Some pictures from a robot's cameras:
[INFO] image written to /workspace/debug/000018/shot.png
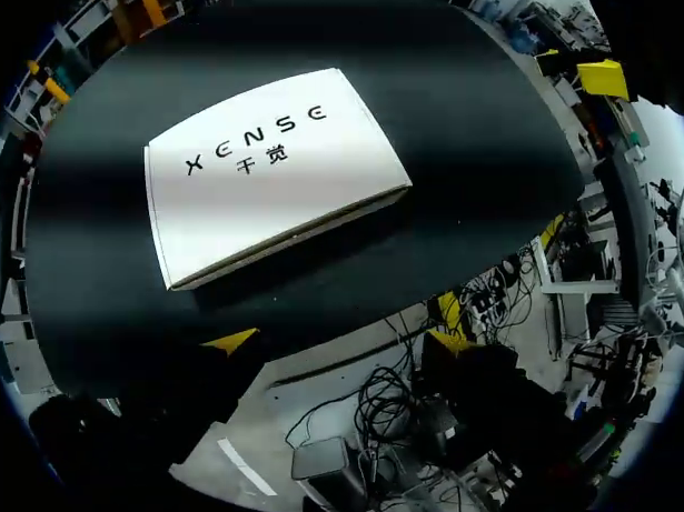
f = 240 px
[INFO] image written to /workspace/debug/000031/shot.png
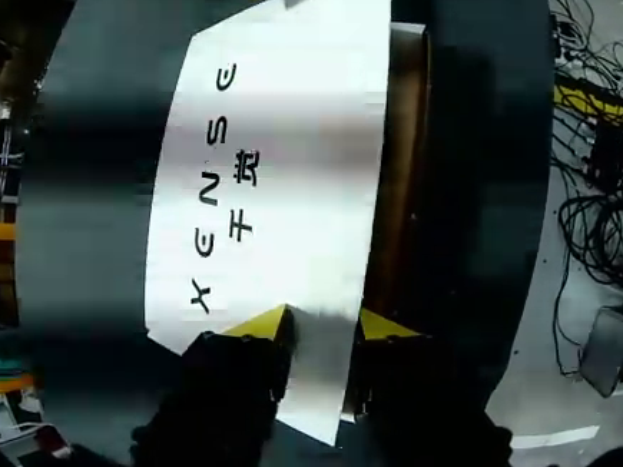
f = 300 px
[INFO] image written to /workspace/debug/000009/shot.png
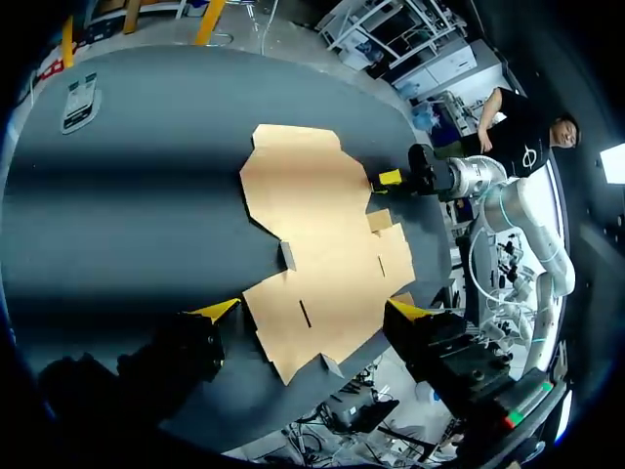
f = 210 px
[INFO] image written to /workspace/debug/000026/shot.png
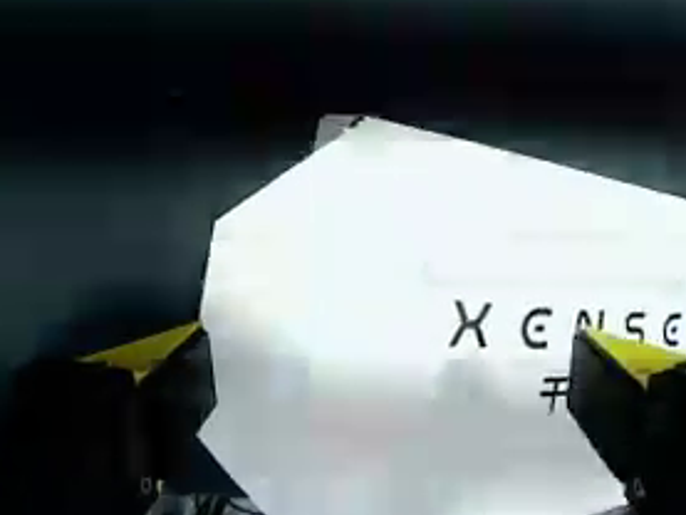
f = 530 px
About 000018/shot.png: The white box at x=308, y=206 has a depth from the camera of 15.3cm.
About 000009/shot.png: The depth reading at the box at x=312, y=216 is 31.2cm.
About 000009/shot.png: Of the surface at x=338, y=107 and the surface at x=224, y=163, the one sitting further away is the surface at x=338, y=107.
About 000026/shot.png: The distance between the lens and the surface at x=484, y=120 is 20.4cm.
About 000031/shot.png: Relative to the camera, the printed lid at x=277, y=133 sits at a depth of 11.7cm.
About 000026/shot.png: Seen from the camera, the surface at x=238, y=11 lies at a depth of 17.1cm.
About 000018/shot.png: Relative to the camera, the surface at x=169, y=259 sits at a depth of 13.8cm.
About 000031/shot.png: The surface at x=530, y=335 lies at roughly 67.8cm from the camera.
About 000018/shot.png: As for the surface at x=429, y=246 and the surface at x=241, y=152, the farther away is the surface at x=429, y=246.
